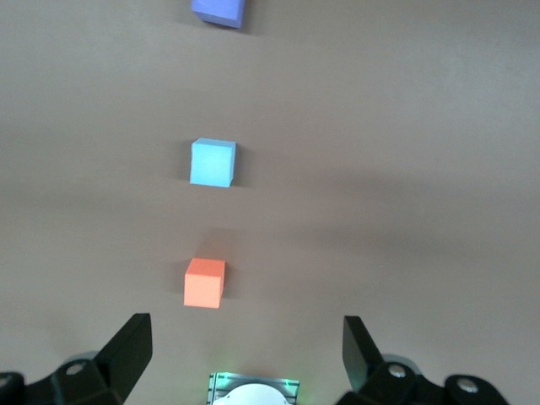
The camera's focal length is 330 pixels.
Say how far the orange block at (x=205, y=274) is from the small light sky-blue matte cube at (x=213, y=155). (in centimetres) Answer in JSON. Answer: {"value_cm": 20.7}
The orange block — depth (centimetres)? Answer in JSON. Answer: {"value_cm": 55.8}
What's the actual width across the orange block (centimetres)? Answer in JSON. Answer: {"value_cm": 6.4}
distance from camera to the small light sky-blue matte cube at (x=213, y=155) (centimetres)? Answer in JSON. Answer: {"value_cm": 48.7}
